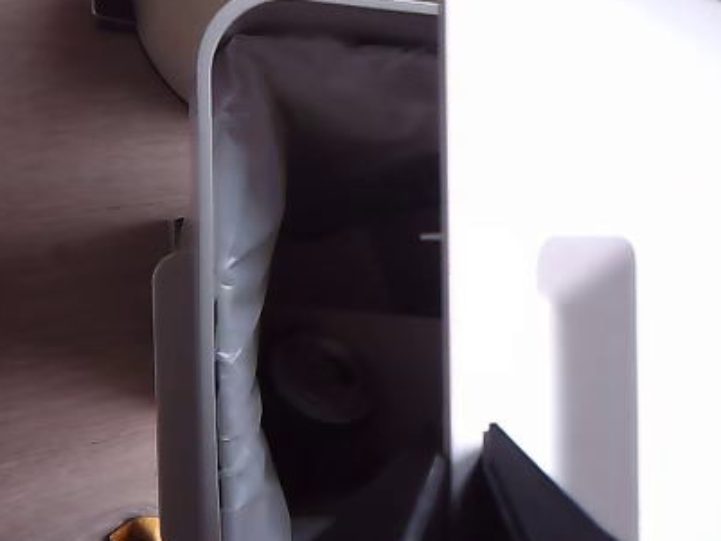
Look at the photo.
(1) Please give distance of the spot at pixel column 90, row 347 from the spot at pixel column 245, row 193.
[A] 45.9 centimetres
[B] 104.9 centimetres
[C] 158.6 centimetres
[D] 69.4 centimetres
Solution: D
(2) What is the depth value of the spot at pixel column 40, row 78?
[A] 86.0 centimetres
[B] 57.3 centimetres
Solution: A
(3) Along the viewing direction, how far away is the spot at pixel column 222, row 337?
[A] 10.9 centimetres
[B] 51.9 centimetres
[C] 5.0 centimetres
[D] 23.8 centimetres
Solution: D
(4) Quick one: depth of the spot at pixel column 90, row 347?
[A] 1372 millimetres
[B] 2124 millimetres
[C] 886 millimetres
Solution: C
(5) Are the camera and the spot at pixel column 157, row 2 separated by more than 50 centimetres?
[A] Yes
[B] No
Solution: A
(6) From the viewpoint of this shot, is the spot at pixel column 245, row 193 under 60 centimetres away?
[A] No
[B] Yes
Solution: B
